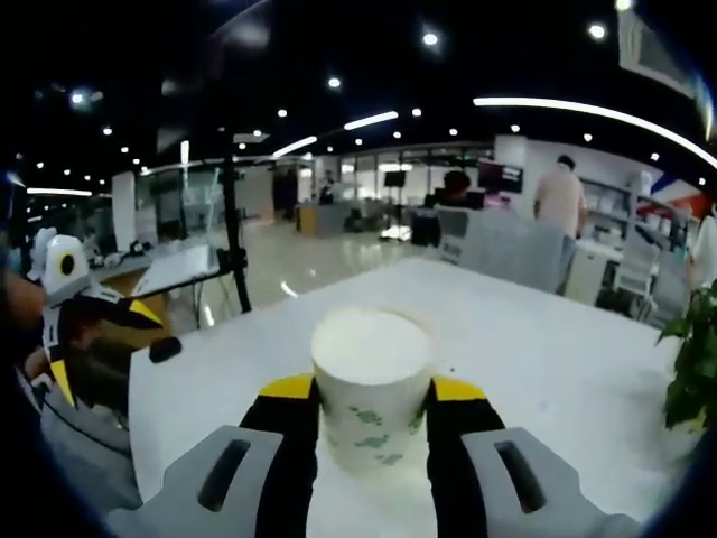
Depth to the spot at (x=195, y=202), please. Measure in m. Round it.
4.36 m

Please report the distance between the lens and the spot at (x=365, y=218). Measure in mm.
5545 mm

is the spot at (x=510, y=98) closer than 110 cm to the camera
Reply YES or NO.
NO

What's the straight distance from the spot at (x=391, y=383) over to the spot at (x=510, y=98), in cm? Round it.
367 cm

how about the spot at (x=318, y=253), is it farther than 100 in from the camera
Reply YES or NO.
YES

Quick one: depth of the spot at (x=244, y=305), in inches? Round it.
28 in

